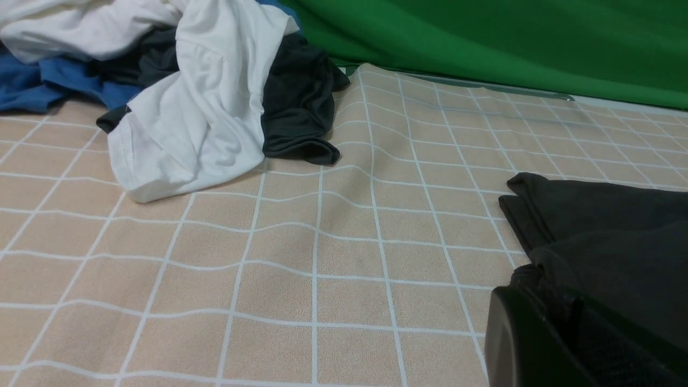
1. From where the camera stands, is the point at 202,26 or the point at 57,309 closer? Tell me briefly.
It's the point at 57,309.
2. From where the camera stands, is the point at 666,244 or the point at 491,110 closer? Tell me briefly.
It's the point at 666,244.
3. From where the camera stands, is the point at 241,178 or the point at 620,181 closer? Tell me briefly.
It's the point at 241,178.
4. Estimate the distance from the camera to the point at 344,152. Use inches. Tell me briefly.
Approximately 18.2 inches.
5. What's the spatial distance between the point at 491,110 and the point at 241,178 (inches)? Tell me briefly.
Around 13.3 inches, point to point.
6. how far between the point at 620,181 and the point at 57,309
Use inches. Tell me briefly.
Just about 19.4 inches.
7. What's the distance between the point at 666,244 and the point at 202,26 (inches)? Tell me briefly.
About 17.2 inches, straight-line.
